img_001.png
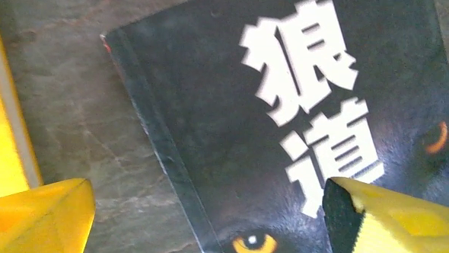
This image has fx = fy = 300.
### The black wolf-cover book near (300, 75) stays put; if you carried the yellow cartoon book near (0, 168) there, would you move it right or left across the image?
right

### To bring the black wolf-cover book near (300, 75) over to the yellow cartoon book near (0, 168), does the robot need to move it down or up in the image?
down

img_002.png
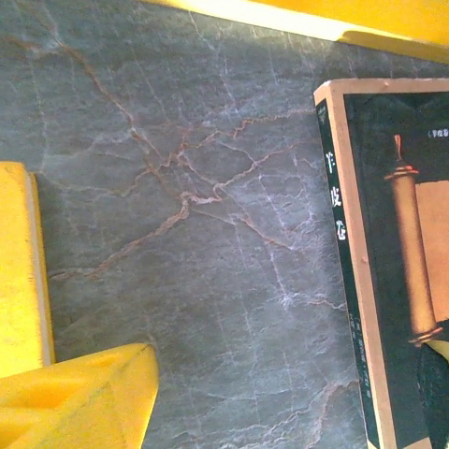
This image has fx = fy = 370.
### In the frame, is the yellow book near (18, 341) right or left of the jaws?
left

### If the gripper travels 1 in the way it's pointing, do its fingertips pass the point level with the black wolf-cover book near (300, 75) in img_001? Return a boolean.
false

